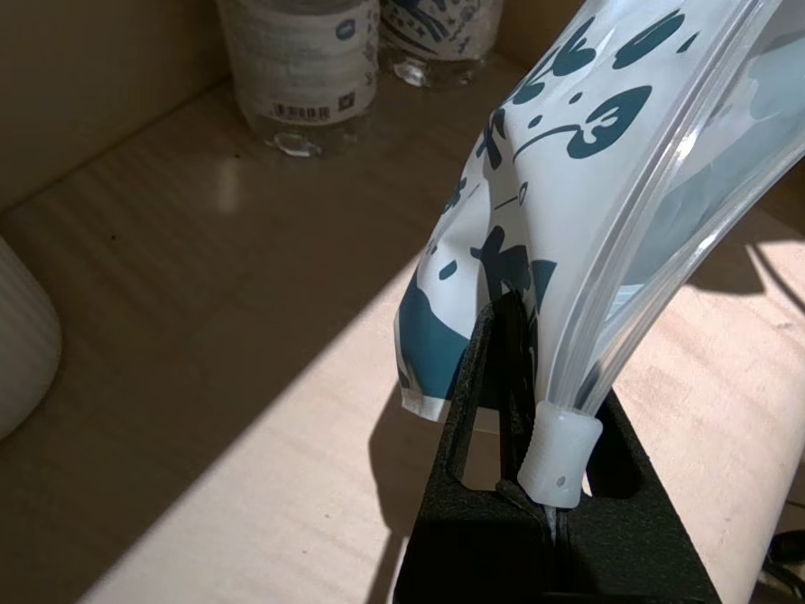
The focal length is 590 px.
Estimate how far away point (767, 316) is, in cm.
31.1
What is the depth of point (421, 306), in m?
0.143
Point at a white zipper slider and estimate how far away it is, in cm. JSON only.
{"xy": [558, 452], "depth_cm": 8.6}
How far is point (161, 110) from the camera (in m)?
0.291
